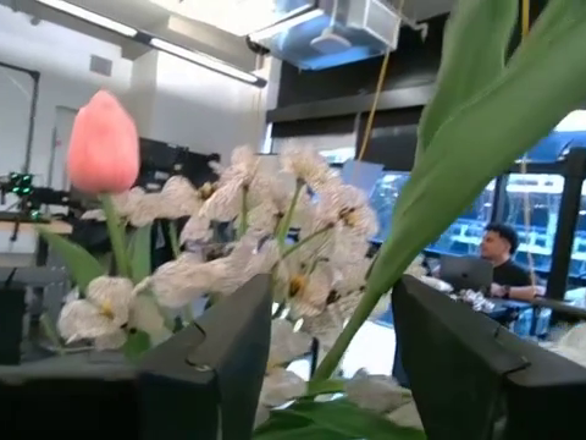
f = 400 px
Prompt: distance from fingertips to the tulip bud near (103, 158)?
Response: 0.145 m

